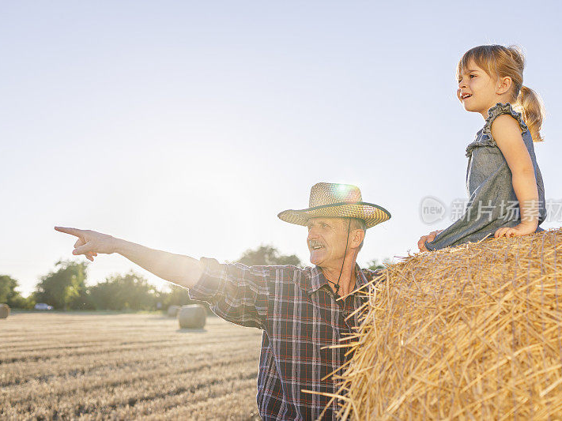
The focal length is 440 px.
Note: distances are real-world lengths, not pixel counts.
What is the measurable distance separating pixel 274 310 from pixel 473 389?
1.63 meters

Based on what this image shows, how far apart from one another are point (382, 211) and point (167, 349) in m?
12.5

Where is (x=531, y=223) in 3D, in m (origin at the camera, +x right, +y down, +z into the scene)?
(1.29, 0.07, 2.27)

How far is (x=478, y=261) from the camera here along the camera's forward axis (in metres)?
2.10

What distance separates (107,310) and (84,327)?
58.2 meters

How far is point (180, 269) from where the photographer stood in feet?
9.54

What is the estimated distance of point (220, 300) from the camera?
9.87ft

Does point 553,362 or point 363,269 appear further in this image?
point 363,269

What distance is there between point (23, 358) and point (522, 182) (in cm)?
1294

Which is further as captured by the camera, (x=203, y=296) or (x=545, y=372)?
(x=203, y=296)

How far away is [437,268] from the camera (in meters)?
2.22

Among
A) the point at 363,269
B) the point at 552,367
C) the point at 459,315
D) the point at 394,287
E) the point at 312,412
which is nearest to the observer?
the point at 552,367

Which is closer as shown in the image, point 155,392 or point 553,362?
point 553,362

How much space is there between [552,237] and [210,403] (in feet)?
21.1

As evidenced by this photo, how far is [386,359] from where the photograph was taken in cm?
196

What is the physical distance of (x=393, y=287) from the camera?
90.3 inches

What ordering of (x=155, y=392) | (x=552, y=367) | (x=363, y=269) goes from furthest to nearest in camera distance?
(x=155, y=392)
(x=363, y=269)
(x=552, y=367)

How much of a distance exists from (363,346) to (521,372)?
0.80 m

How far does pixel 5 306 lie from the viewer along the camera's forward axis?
35195 mm

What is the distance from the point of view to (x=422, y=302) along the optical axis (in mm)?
2071

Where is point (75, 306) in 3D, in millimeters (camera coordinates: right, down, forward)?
(-36914, 17341, 79084)

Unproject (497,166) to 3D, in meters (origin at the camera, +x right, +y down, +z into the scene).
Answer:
(1.27, -0.26, 2.58)

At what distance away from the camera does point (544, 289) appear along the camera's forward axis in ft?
5.97
